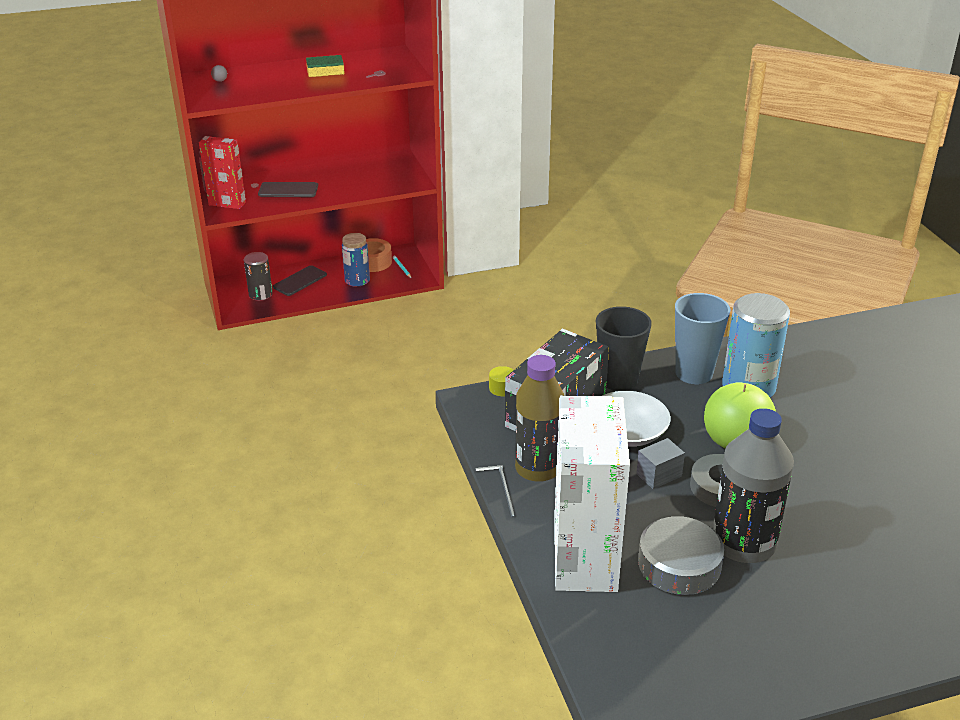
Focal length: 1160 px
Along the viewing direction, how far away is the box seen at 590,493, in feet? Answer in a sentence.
The box seen at 590,493 sits about 3.6 feet away.
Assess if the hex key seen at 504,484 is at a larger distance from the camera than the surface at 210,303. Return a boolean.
false
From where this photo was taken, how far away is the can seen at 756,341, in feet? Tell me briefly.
Depth: 4.5 feet.
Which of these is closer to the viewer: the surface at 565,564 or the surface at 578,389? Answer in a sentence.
That would be the surface at 565,564.
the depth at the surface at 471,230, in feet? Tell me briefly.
10.7 feet, roughly.
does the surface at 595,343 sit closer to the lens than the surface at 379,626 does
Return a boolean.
true
